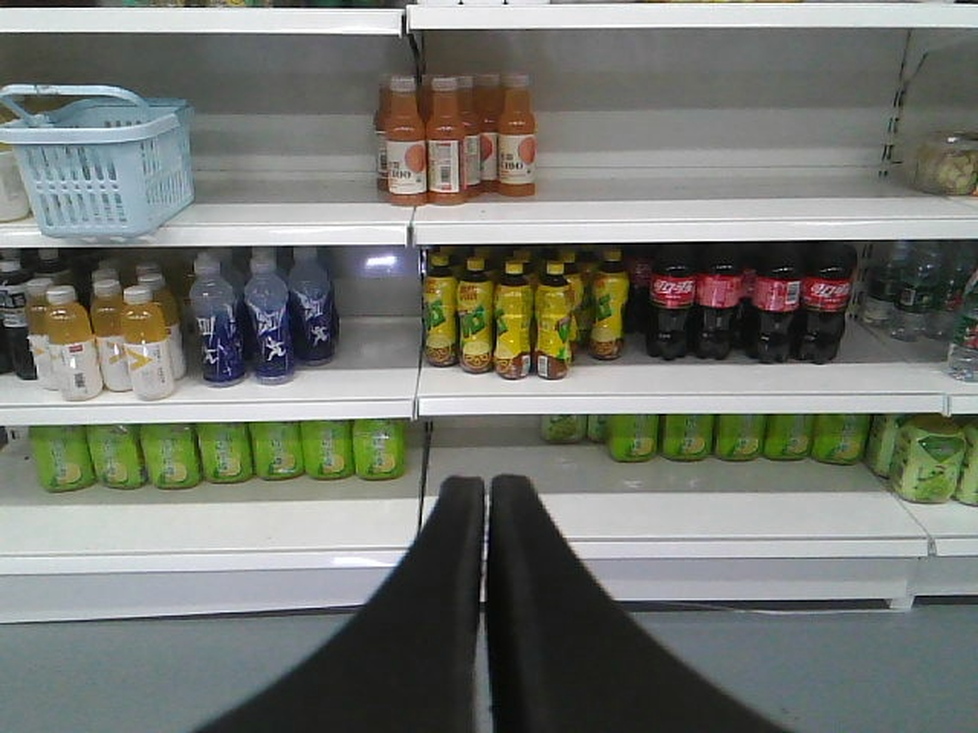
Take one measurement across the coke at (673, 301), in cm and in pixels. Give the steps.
True size: about 6.5 cm
Opposite edges: (650, 300), (693, 303)
Size in the image = sqrt((693 - 650)^2 + (303 - 300)^2) = 43 px
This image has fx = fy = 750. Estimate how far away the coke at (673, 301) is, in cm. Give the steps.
Distance = focal length * true size / size in the image = 750 * 6.5 / 43 = 113.4 cm
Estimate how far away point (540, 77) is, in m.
1.402
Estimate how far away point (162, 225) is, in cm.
112.9
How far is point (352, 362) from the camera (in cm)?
122.2
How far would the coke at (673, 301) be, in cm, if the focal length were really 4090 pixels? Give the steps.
Distance = focal length * true size / size in the image = 4090 * 6.5 / 43 = 618.3 cm
